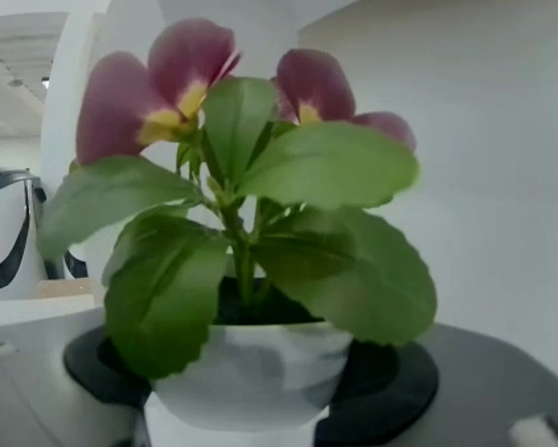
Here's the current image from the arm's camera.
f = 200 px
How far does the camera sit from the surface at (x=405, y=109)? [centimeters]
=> 20.3 centimeters
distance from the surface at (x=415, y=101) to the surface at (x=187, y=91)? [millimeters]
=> 252 millimeters
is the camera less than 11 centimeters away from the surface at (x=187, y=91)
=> Yes
